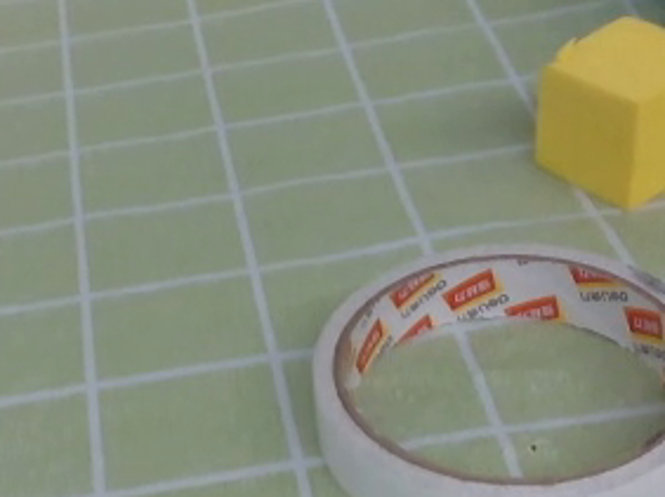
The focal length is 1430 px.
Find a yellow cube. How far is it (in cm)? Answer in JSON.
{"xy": [630, 95], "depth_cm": 40.3}
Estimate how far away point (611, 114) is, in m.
0.410
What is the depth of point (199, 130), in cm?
49.4
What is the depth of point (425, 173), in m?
0.456
